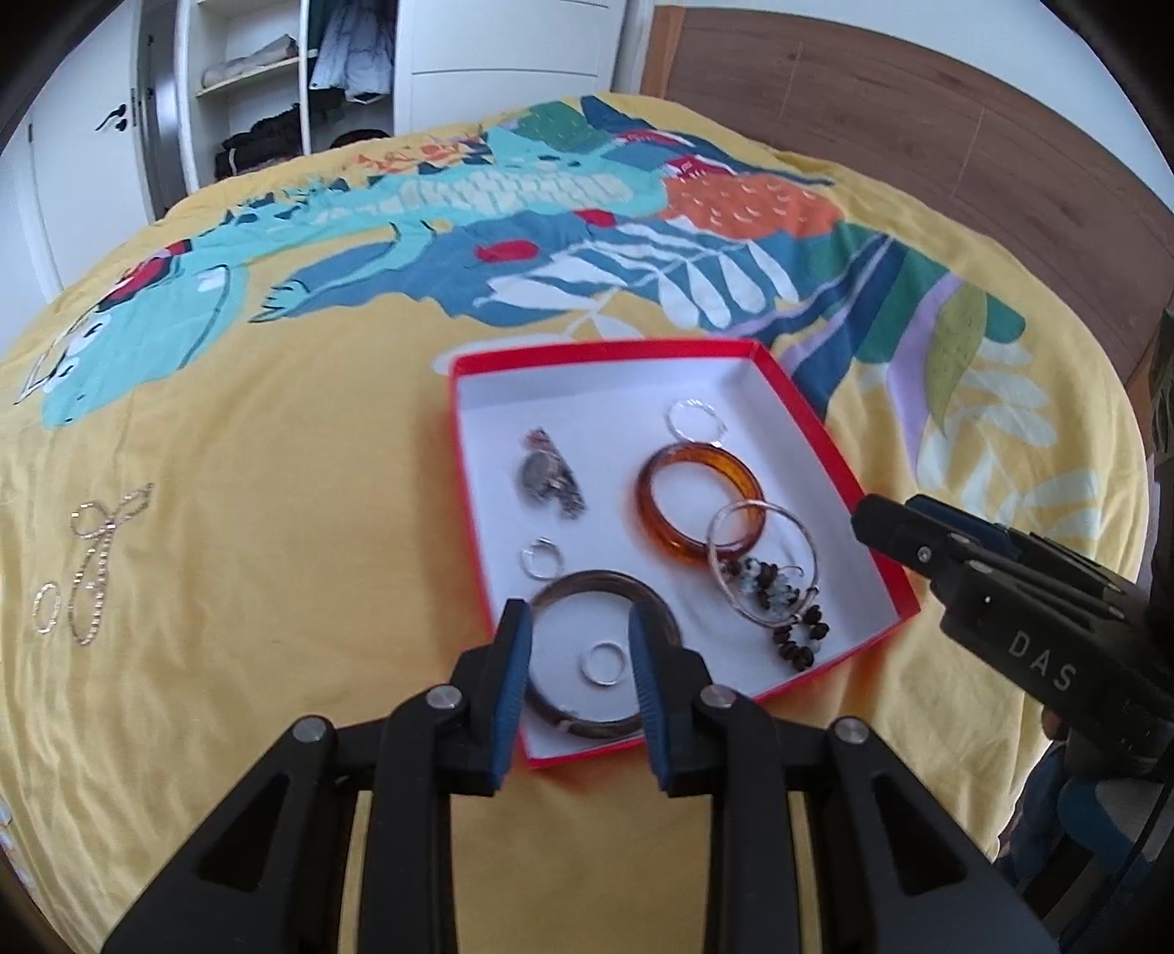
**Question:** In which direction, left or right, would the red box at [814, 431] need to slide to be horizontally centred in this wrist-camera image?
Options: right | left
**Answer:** left

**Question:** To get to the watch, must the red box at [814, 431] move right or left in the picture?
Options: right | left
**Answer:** left

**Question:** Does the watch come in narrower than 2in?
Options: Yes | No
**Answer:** Yes

